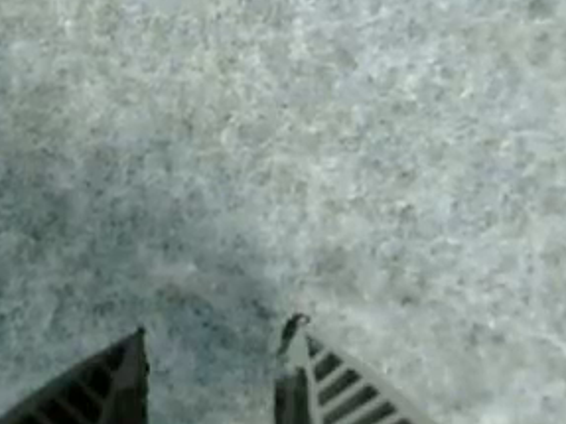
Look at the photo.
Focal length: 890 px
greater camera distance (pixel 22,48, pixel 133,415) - pixel 22,48
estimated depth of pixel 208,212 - 0.135 m
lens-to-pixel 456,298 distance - 0.132 m
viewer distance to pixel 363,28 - 0.136 m
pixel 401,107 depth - 0.135 m
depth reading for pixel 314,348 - 0.120 m
